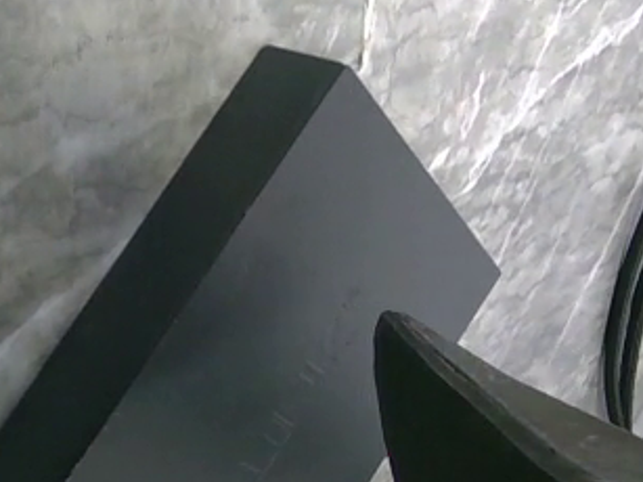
Depth-wise, the spot at pixel (394, 28) exceeds the spot at pixel (172, 363) by 2.1 in.
The z-distance from the camera to the spot at pixel (153, 426) is 6.5 in.
The segment joining the spot at pixel (394, 28) and the spot at pixel (445, 277) has a length of 2.6 in.
Taking depth into account, the spot at pixel (172, 363) and the spot at pixel (304, 376) are 1.6 in apart.
Of the spot at pixel (445, 277) and the spot at pixel (505, 405), the lower depth value goes to the spot at pixel (505, 405).
From where the picture was taken, the spot at pixel (103, 97) is about 6.3 in away.
Along the camera's viewing axis, the spot at pixel (304, 376) is 7.7 in out.
A straight line from the spot at pixel (505, 405) to the spot at pixel (153, 426) would be 3.3 in long.
